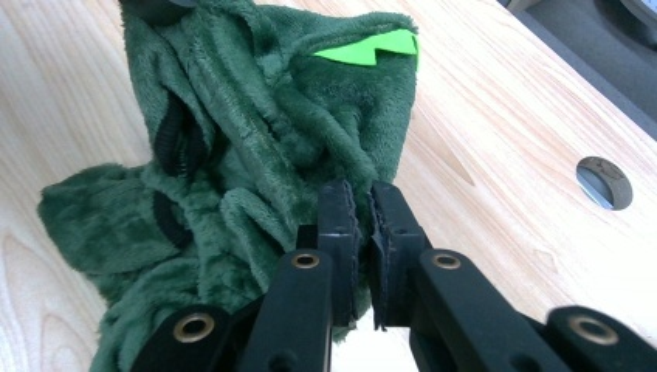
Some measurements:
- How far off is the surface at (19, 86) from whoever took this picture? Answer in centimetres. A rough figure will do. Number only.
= 24
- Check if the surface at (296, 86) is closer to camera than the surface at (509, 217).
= yes
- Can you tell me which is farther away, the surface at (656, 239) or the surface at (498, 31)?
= surface at (498, 31)
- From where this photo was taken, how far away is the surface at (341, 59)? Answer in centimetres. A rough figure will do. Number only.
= 11
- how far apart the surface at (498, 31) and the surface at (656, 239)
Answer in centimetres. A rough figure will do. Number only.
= 23
